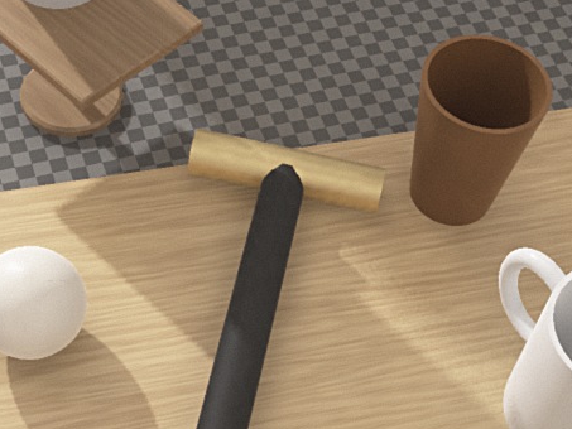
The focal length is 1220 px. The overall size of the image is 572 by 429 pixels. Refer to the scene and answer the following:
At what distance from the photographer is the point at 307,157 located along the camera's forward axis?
0.692 metres

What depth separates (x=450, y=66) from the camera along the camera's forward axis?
0.671 m

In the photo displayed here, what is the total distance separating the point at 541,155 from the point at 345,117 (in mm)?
122

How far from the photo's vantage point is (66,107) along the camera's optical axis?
2.366 ft

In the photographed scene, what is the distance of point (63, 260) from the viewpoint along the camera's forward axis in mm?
612

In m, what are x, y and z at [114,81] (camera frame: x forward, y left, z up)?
(0.635, 0.089, 0.069)

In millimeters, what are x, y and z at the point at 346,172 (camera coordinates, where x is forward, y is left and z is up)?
(688, -34, 24)

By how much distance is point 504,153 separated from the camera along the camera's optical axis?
2.105ft

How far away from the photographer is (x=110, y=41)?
650 millimetres

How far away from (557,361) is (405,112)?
0.237 metres

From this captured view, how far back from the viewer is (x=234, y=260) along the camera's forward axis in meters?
0.678

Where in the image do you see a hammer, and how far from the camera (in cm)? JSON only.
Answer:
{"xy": [254, 300], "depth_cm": 63.3}

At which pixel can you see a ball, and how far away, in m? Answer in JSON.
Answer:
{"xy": [29, 303], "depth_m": 0.589}

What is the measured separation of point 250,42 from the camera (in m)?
0.778
